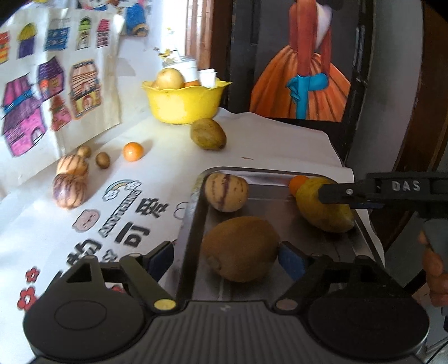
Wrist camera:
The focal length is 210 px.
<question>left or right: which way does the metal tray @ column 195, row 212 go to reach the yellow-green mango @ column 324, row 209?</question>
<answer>Right.</answer>
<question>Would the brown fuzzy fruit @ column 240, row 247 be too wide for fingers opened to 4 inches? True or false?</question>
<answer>False.</answer>
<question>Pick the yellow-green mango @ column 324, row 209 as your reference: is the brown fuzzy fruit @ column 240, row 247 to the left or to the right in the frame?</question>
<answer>Left.</answer>
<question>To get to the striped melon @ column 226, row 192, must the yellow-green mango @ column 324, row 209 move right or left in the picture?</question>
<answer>Left.</answer>
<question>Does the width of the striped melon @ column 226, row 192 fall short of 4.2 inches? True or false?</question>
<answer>True.</answer>
